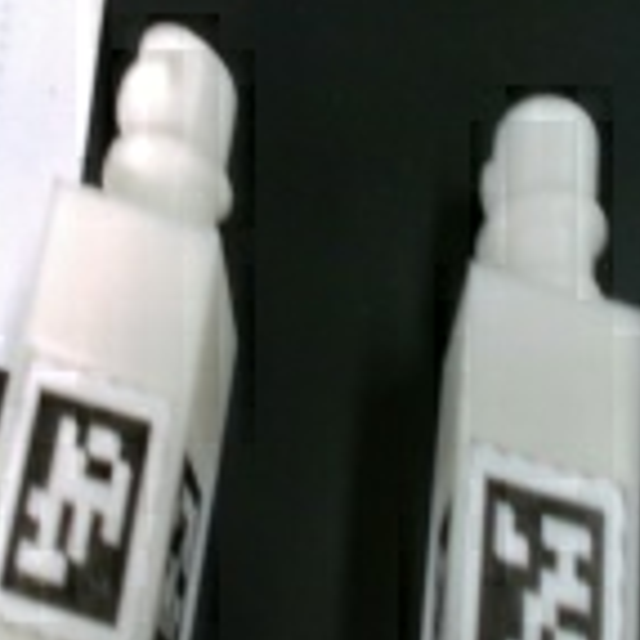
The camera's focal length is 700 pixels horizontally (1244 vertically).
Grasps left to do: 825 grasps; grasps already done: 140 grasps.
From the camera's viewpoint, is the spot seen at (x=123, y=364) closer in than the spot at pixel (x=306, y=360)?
Yes
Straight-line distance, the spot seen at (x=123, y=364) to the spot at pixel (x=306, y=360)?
About 4 centimeters.
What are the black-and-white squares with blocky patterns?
They are printed marker tags.
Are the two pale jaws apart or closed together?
Apart
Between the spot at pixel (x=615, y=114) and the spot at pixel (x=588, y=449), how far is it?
That's roughly 7 centimeters.
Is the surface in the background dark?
Yes, it is dark.
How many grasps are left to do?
There are 825 grasps left to do.
